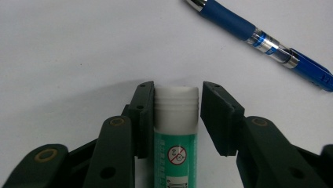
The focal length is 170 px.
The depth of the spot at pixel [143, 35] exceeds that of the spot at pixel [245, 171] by 3.9 cm.
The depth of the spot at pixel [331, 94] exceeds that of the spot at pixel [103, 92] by 4.2 cm.
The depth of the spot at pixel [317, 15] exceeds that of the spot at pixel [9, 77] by 4.9 cm.
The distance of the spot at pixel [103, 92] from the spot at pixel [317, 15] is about 17.9 cm.
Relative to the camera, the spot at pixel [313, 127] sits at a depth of 14.1 cm.
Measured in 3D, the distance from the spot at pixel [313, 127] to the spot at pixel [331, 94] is 3.3 cm.
